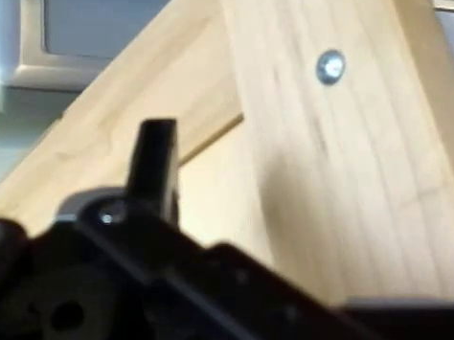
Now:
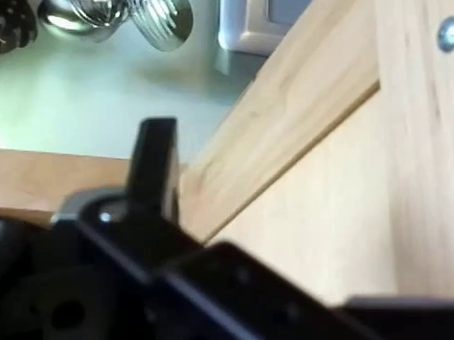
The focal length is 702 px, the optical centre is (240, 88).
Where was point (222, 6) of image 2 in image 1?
out of view
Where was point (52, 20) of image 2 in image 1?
out of view
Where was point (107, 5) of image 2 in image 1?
out of view
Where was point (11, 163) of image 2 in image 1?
out of view
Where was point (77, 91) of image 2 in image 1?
out of view
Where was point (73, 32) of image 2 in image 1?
out of view
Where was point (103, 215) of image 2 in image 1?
on the gripper
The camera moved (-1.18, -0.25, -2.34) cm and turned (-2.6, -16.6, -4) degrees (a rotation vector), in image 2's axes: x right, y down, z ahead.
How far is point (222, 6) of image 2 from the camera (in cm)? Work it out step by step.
Same point in image 1: out of view, so can't triangulate
Estimated depth: about 74.5 cm
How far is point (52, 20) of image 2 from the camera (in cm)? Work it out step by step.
Same point in image 1: out of view, so can't triangulate
Estimated depth: about 72.5 cm
